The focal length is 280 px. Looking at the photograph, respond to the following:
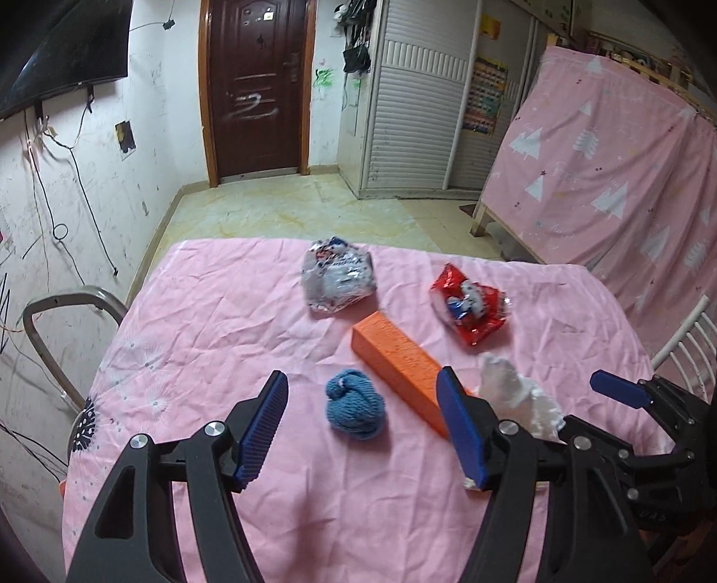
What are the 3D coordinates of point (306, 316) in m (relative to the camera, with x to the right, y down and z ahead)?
(-0.042, 0.008, 0.209)

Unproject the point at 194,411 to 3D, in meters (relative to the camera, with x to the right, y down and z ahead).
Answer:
(-0.107, 0.068, 0.144)

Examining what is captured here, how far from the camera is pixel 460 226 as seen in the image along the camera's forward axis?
190.0cm

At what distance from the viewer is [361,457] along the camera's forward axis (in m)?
0.143

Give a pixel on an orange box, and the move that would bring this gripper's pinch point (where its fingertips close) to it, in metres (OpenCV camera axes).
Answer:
(398, 365), offset (0.023, 0.001, 0.034)

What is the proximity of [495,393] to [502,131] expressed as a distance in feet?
8.538

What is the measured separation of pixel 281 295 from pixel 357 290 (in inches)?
2.56

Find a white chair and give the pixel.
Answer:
(685,340)

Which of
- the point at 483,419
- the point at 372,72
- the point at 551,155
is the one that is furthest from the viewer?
the point at 372,72

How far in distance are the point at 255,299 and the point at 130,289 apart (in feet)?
4.608

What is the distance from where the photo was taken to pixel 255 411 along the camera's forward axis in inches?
3.29

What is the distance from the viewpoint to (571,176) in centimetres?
101.2

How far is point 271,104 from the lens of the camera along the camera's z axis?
1.742m

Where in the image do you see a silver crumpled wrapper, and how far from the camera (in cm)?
[336, 280], 20.9 cm

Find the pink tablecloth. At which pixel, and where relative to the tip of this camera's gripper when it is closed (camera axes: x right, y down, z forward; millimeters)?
(223,323), offset (-105, -21, 64)

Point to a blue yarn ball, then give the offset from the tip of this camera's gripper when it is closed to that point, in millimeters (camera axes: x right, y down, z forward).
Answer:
[353,403], offset (-3, 17, 10)

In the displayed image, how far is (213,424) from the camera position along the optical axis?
0.072 metres

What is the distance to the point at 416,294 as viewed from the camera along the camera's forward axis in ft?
0.783

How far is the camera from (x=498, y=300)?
211 mm

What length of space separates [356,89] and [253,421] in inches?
83.80

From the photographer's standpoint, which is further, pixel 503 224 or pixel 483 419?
pixel 503 224

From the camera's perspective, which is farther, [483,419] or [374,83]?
[374,83]

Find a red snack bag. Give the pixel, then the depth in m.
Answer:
(469, 304), 0.204 m
